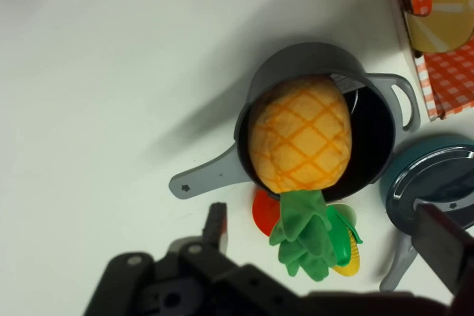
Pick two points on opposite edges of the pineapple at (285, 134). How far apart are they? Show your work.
Real size ≈ 7.2 cm
Endpoints: (249, 138), (350, 129)
Apparent size = √((350 - 249)² + (138 - 129)²) = 101 px
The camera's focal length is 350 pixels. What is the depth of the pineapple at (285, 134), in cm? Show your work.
Distance = focal length × real size / apparent size = 350 × 7.2 / 101 = 25.0 cm
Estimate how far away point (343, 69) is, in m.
0.224
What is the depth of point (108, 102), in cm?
32.5
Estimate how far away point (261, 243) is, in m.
0.414
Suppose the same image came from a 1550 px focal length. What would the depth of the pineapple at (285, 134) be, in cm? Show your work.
Distance = focal length × real size / apparent size = 1550 × 7.2 / 101 = 110.5 cm
